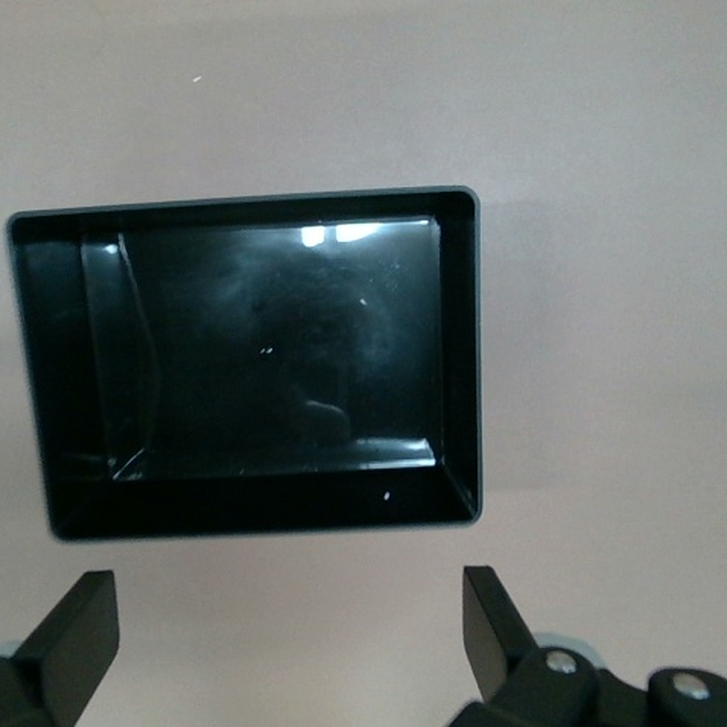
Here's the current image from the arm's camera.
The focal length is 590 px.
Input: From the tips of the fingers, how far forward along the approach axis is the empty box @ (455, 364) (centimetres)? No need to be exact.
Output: 31cm
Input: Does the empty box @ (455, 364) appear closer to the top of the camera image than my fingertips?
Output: yes
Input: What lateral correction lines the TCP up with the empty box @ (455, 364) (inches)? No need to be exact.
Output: 5in to the right
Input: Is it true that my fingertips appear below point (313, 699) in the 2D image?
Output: no
